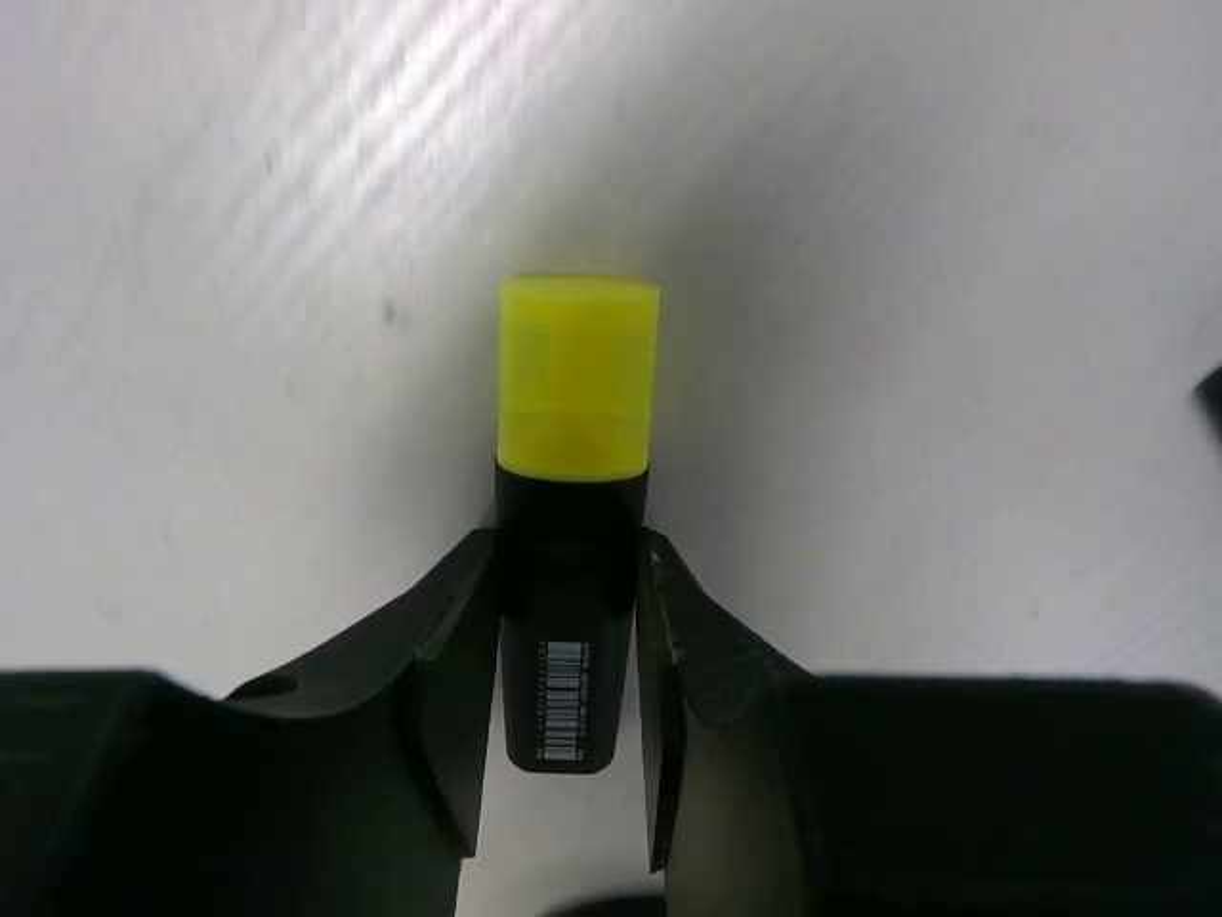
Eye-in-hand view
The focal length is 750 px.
- Could a parallel gripper set to 0.014 m close around the yellow-ended highlighter? Answer yes or no.
- No
- What's the depth of the yellow-ended highlighter in this frame? Roughly is fine.
- ~0.12 m
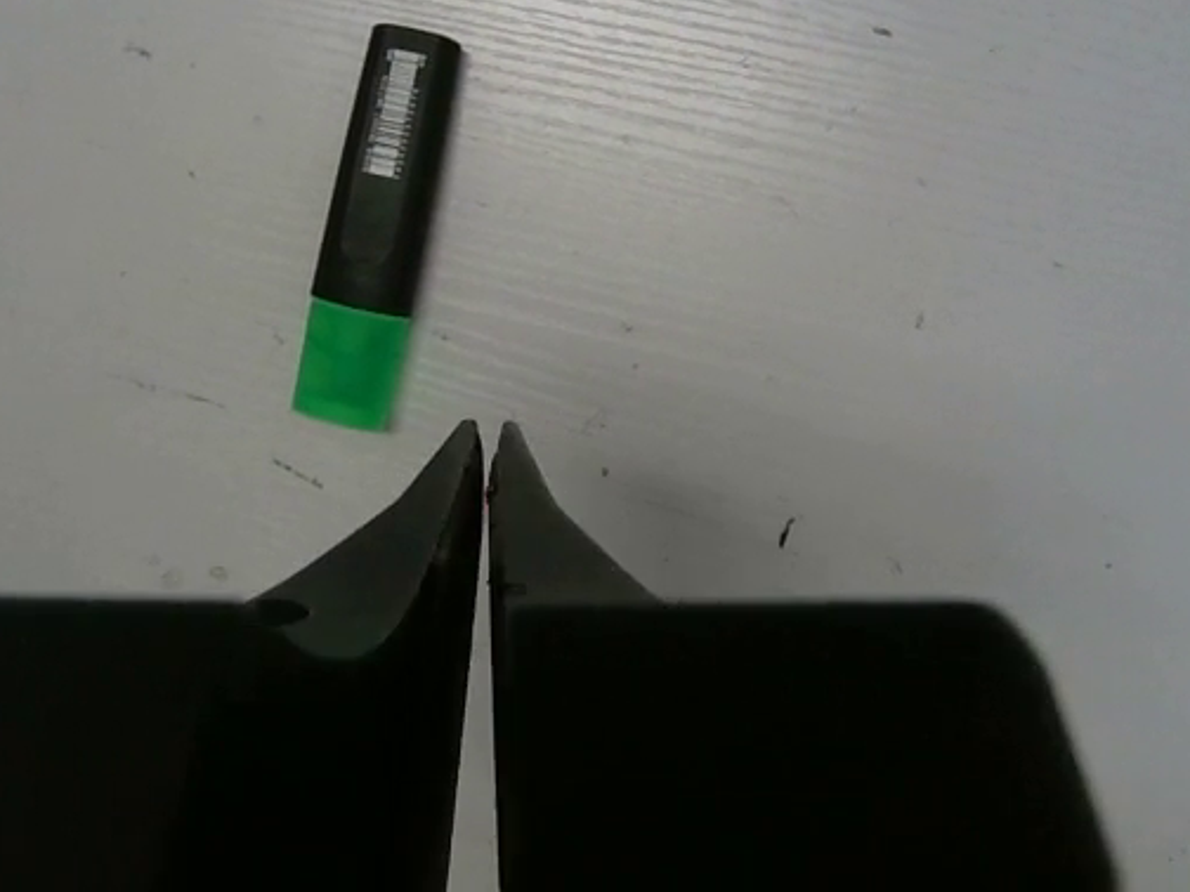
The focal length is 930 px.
- What's the depth of the green highlighter in this frame? Roughly is fine.
- ~0.24 m
